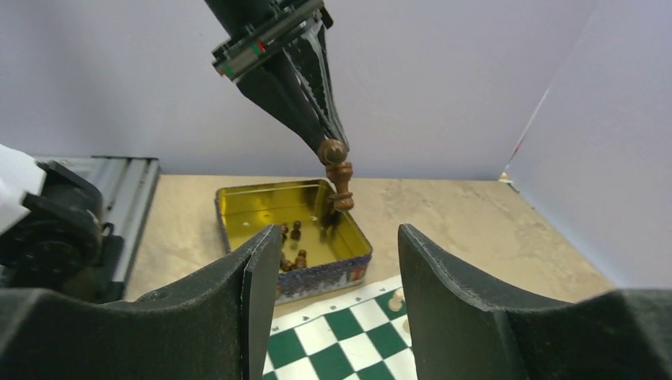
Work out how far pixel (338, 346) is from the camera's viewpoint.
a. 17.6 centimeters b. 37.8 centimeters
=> b
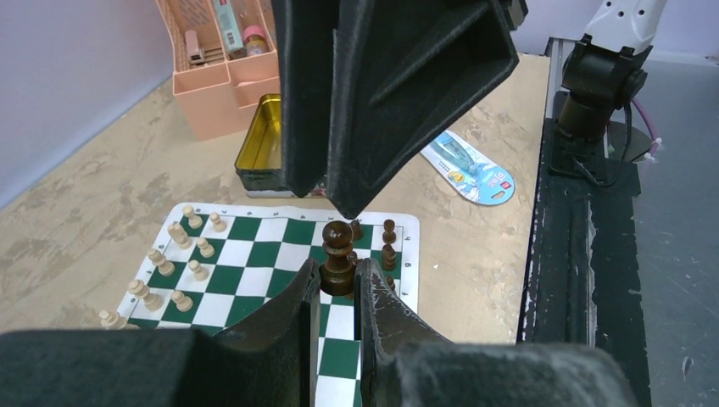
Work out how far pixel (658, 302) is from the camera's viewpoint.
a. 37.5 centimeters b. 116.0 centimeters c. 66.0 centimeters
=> a
